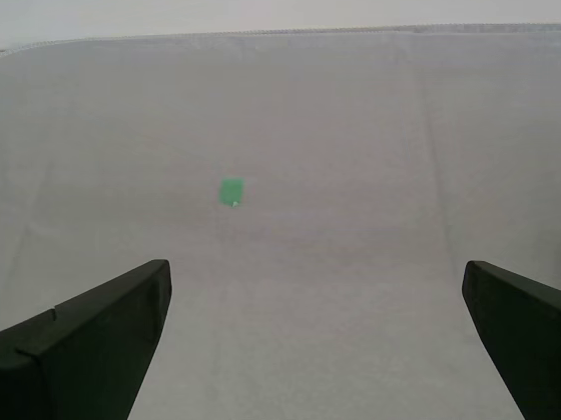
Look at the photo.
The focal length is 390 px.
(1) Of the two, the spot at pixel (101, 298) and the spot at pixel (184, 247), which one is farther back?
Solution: The spot at pixel (184, 247)
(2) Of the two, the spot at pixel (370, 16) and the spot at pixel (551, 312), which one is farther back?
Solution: The spot at pixel (370, 16)
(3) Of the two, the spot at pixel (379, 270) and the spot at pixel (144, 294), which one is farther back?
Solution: The spot at pixel (379, 270)
